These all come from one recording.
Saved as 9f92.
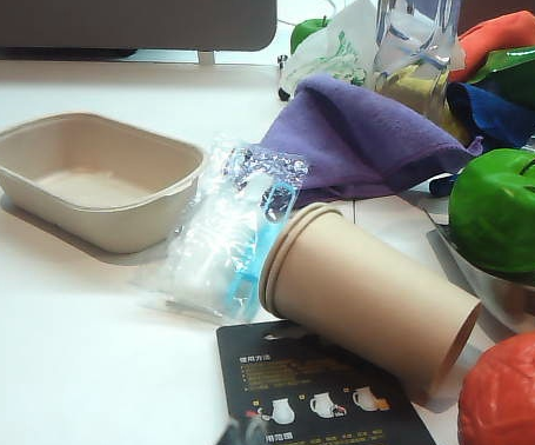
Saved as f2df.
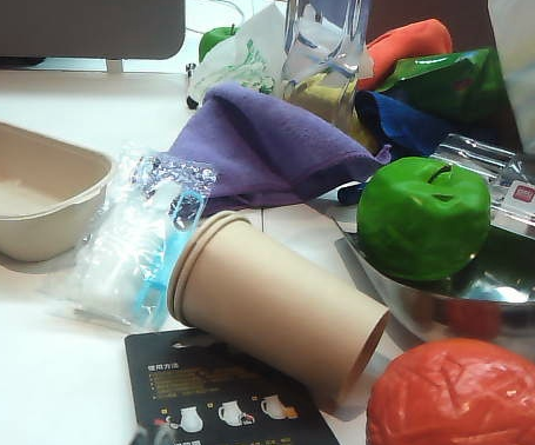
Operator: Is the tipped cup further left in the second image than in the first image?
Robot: yes
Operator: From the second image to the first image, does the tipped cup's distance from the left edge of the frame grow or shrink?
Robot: grow
